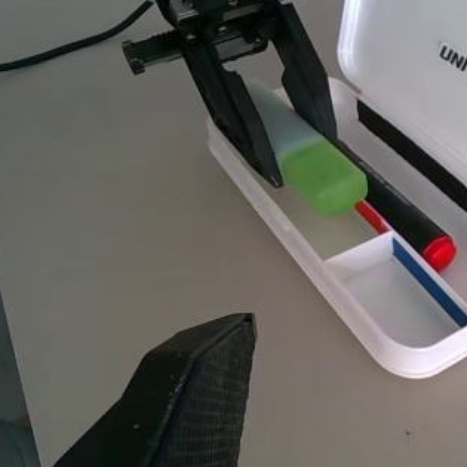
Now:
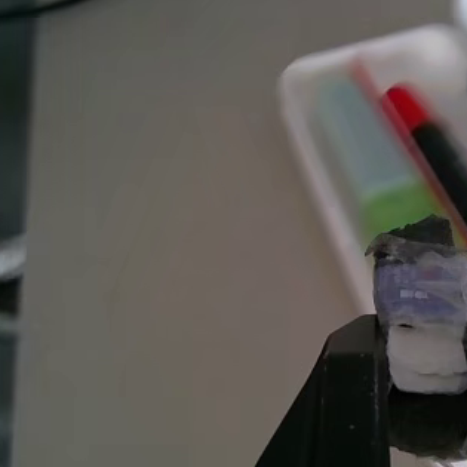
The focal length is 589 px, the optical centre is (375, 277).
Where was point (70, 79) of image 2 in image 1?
[8, 141]
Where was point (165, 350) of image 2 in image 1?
[150, 331]
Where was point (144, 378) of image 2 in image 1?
[137, 353]
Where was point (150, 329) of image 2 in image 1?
[134, 318]
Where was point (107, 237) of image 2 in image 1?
[77, 257]
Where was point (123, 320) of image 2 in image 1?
[108, 315]
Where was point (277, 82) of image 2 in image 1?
[199, 128]
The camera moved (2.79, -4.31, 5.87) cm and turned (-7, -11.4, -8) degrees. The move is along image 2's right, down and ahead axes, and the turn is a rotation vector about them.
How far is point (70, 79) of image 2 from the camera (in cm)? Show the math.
Match in image 1: (8, 141)
Lens distortion: too large to triangulate
Depth by eye ≈ 29.3 cm
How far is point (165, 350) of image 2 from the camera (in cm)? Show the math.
Match in image 1: (150, 331)
Lens distortion: small
With the camera's turn undone = (150, 331) rotated by (7, 11.4, 8) degrees = (276, 236)
Parallax in y = 236 − 350 = -114 px
Pixels from centre = 236 − 277 = -41 px
Depth = (focal length × move down − pixels from centre × move ahead) ÷ parallax = (589 × (-4.31) − (-41) × 5.87) ÷ (-114) = (-2538.59 − (-240.67)) ÷ (-114) = -2297.92 ÷ (-114) = 20.2 cm
